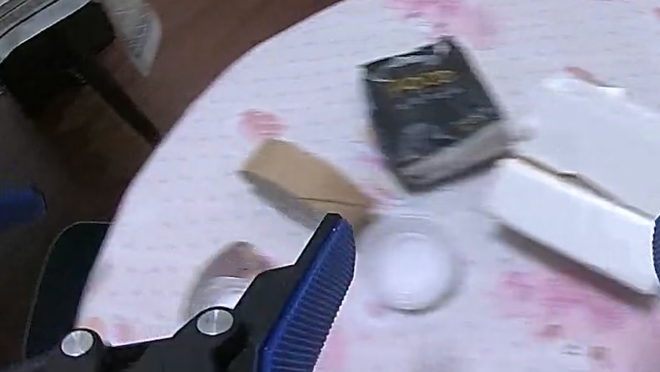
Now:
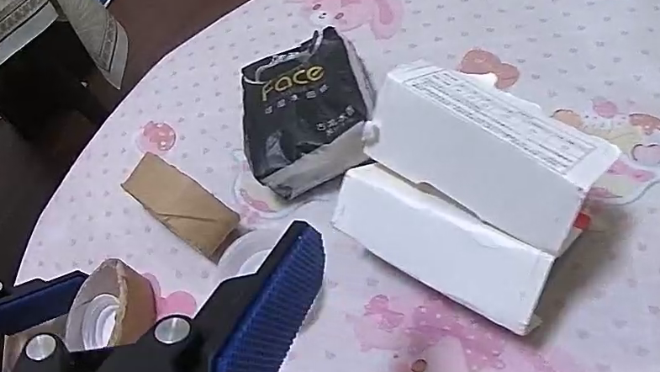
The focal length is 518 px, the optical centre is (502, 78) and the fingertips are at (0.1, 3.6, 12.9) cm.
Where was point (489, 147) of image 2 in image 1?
[637, 145]
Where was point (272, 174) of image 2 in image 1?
[408, 164]
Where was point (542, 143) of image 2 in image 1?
out of view
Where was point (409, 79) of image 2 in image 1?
[561, 87]
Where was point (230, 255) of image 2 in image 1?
[366, 239]
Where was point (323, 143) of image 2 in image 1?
[458, 138]
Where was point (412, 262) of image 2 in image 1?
[562, 240]
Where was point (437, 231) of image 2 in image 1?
[590, 213]
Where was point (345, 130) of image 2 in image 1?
[480, 128]
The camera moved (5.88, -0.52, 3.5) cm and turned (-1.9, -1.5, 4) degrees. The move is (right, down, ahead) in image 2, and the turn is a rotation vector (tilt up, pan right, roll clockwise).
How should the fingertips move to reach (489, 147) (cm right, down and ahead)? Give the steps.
In image 1: (637, 145)
Lens distortion: small
With the camera's turn undone = (637, 145) rotated by (1.9, 1.5, -4) degrees = (655, 118)
Shift in x = 655 - 489 = 166 px
Pixels from centre = 655 - 502 = 153 px
Depth = (focal length * move right - pixels from centre * move ahead) / shift = (518 * 5.88 - 153 * 3.5) / 166 = (3045.84 - 535.5) / 166 = 2510.34 / 166 = 15.1 cm
Right of the camera = (x - centre x) * depth / focal length = (489 - 502) * 15.1 / 518 = -0.4 cm
Down from the camera = (y - centre y) * depth / focal length = (147 - 78) * 15.1 / 518 = 2.0 cm
Offset = (right, down, depth) - fingertips = (-0.4, 2.0, 15.1) - (0.1, 3.6, 12.9) = (-0.5, -1.6, 2.2) cm
Is that point where the fingertips would close? no
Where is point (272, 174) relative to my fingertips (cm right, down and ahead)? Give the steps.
In image 1: (408, 164)
Lens distortion: too large to triangulate
Depth by eye ≈ 18.4 cm
Right of the camera ≈ -8.9 cm
Down from the camera ≈ 3.7 cm
Offset = (right, down, depth) - fingertips = (-8.9, 3.7, 18.4) - (0.1, 3.6, 12.9) = (-9.0, 0.1, 5.5) cm
Is that point where the fingertips would close? no
